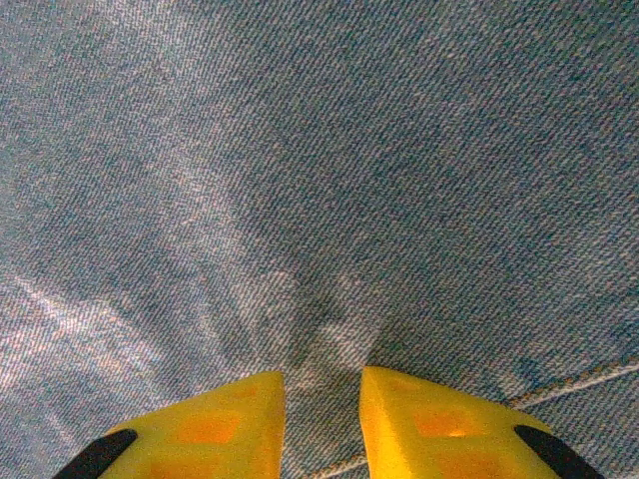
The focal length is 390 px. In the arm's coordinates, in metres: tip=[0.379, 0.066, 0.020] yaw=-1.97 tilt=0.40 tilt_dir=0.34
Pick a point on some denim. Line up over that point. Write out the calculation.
Denim: pixel (310, 190)
Going straight down, the gripper lands at: (331, 376)
Offset right in the image ≈ -0.005 m
Offset up in the image ≈ 0.047 m
Image right, in the arm's axes = (cos(yaw), sin(yaw)) = (cos(-1.97), sin(-1.97)) = (-0.389, -0.921)
Image up, in the arm's axes = (-sin(yaw), cos(yaw)) = (0.921, -0.389)
Move = offset right · image right + offset up · image up = -0.005 · (-0.389, -0.921) + 0.047 · (0.921, -0.389) = (0.045, -0.014) m
Goal = tip + move = (0.379, 0.066) + (0.045, -0.014) = (0.424, 0.052) m
Length of the move = √(0.045² + (-0.014)²) = 0.047 m
Lined up to begin with (within 0.02 m)? 0.047 ≥ 0.02, so no
